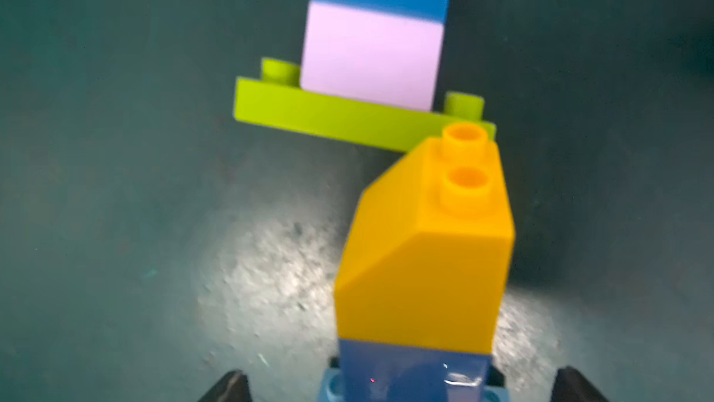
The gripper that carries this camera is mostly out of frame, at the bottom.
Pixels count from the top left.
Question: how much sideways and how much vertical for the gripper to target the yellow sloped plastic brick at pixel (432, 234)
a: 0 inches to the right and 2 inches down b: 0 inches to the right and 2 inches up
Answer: b

